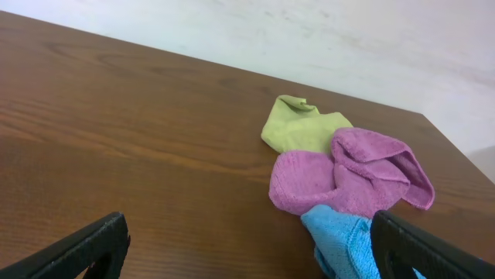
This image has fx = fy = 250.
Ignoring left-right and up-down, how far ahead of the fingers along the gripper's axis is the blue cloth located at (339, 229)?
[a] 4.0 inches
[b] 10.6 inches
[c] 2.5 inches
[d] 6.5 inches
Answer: a
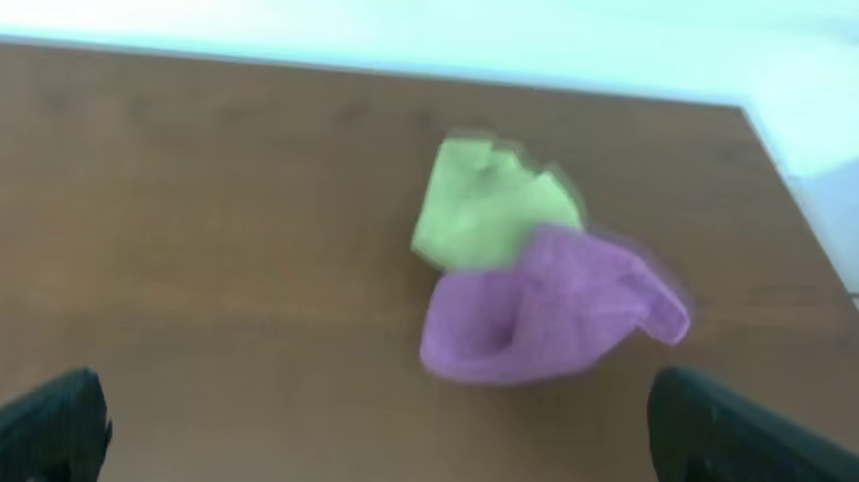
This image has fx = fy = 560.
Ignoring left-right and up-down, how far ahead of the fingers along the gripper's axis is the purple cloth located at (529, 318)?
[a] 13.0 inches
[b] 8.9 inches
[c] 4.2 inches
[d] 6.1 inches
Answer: a
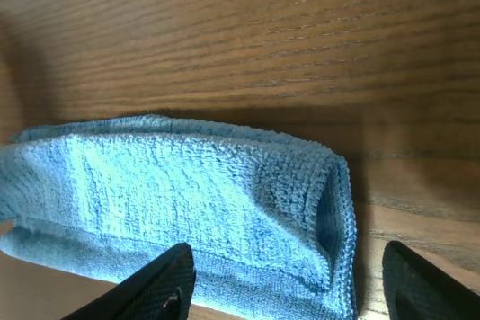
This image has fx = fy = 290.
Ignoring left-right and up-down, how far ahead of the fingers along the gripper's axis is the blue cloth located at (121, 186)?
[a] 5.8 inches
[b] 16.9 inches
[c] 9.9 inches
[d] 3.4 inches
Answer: d
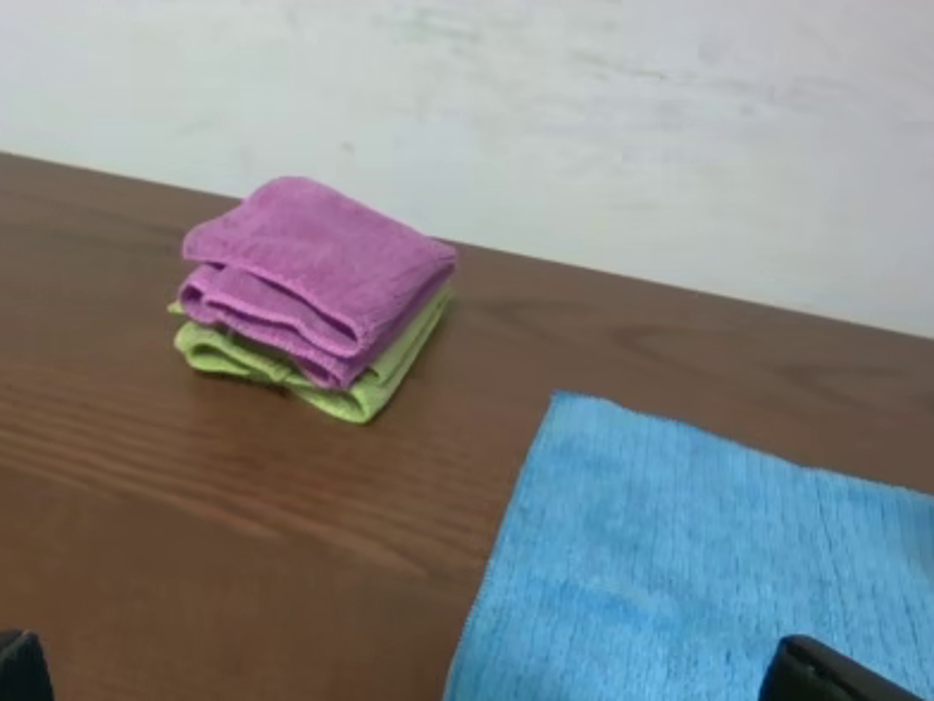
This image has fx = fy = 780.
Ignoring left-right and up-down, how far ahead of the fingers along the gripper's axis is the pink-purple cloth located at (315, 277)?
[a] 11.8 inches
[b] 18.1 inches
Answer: a
